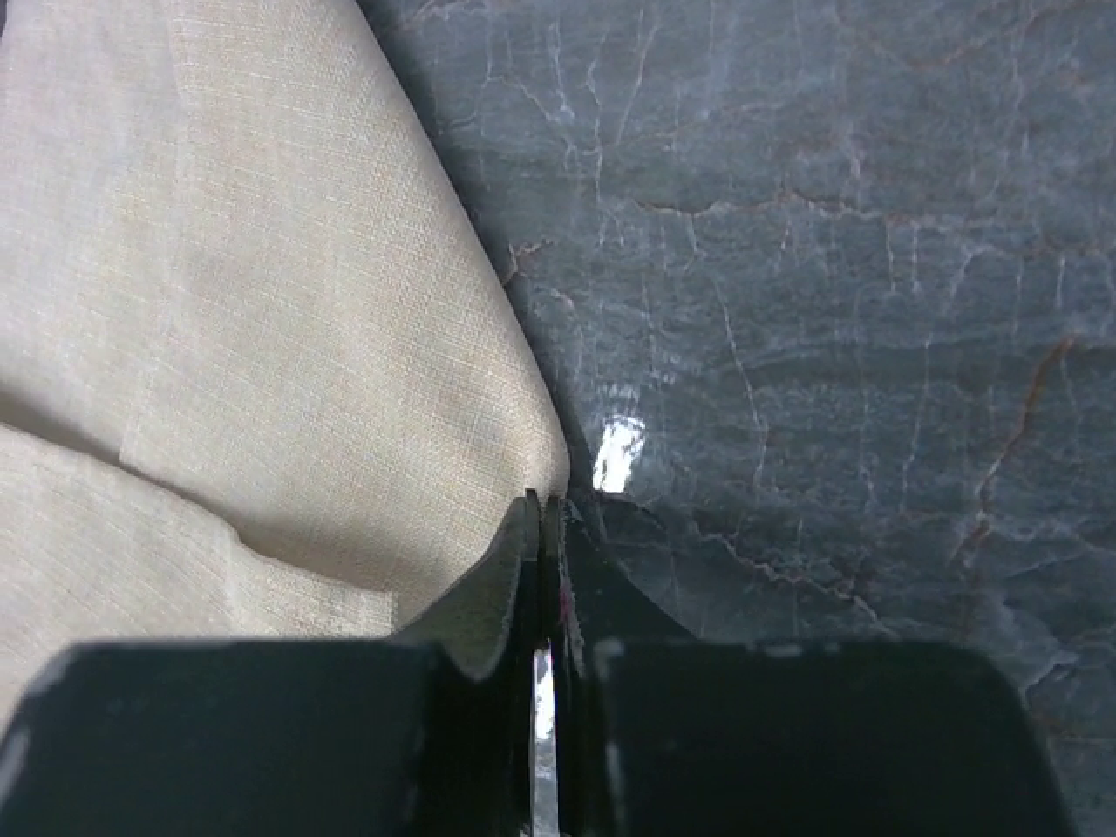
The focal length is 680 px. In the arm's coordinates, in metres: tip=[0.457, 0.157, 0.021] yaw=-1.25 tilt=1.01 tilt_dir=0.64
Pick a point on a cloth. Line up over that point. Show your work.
Cloth: at (276, 414)
Going straight down, the gripper lands at: (558, 513)
Error right in the image ≈ -0.084 m
Error up in the image ≈ 0.025 m
Image right, in the arm's axes = (cos(yaw), sin(yaw)) = (cos(-1.25), sin(-1.25)) = (0.315, -0.949)
Image up, in the arm's axes = (-sin(yaw), cos(yaw)) = (0.949, 0.315)
Move = error right × image right + error up × image up = -0.084 × (0.315, -0.949) + 0.025 × (0.949, 0.315) = (-0.003, 0.088) m
Target = tip + move = (0.457, 0.157) + (-0.003, 0.088) = (0.454, 0.245) m
Distance to move = √((-0.003)² + 0.088²) = 0.088 m
Lined up before moving (within 0.02 m)? 0.088 ≥ 0.02, so no
